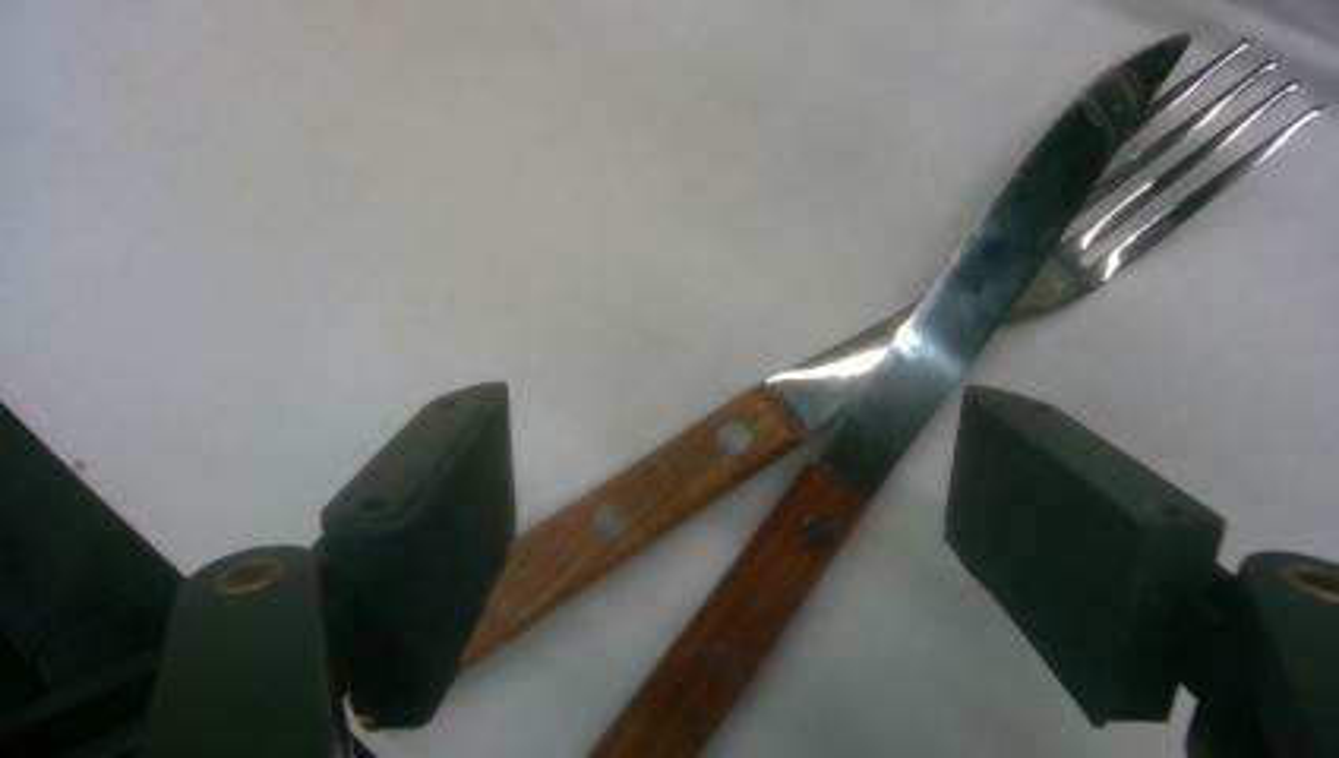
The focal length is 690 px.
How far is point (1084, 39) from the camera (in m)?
0.145
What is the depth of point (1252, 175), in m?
0.134
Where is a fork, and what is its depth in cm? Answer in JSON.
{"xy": [626, 513], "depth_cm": 12.7}
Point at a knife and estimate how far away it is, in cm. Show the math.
Position in the image: (671, 718)
Opposite edges: (863, 379), (925, 423)
Size in pixels = √((925 - 863)² + (423 - 379)²) = 76 px
Physical size ≈ 1.4 cm
Depth = focal length · physical size / size in pixels = 690 · 1.4 / 76 = 12.7 cm
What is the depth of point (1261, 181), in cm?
13.3
